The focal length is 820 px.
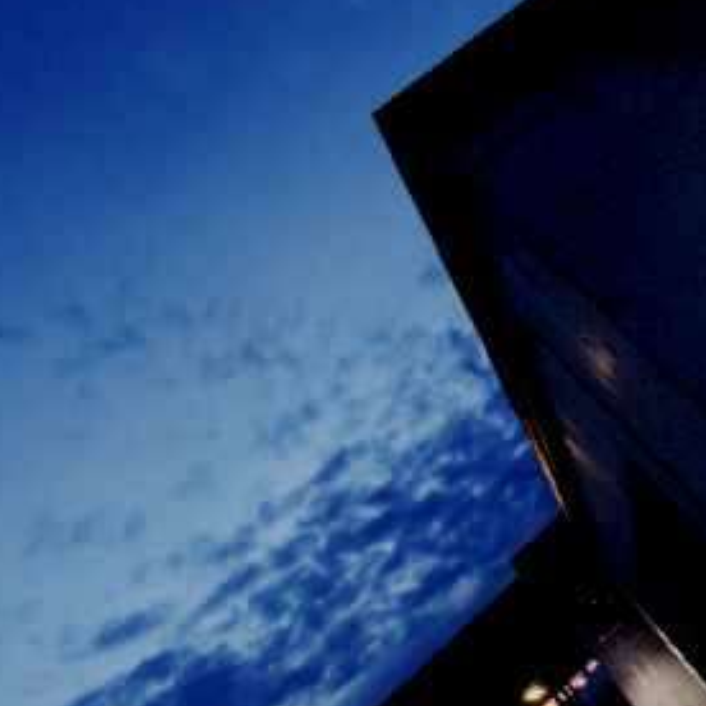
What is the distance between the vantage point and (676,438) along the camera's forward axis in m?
2.45

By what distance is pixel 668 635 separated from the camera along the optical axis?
10344 mm

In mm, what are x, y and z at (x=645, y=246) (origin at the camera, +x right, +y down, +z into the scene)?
(846, -300, 2185)

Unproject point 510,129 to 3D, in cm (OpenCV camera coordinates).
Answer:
(52, -71, 247)

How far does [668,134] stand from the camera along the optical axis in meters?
2.28

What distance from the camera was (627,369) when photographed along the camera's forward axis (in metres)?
2.37

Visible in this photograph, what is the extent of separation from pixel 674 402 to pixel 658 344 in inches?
8.4

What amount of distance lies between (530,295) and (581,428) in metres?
1.41

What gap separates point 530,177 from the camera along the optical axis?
238 cm

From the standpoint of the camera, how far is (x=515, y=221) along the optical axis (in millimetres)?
2349

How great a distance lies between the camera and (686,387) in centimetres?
202

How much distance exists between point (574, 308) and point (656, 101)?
2.29 feet

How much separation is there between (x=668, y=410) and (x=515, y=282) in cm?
81

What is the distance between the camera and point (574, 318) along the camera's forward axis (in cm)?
251

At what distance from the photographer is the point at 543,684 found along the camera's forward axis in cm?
2260

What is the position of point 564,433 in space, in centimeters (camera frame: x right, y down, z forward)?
(129, 47, 475)
